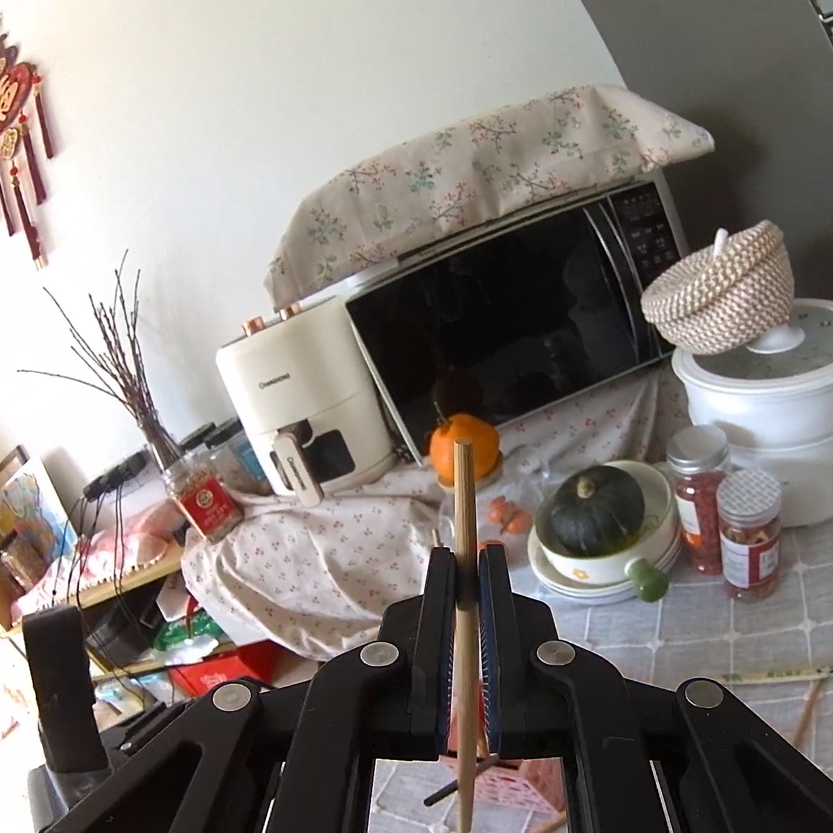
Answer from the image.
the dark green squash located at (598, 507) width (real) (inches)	3.9
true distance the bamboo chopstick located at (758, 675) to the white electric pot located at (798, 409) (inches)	9.1
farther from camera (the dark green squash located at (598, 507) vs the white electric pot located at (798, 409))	dark green squash
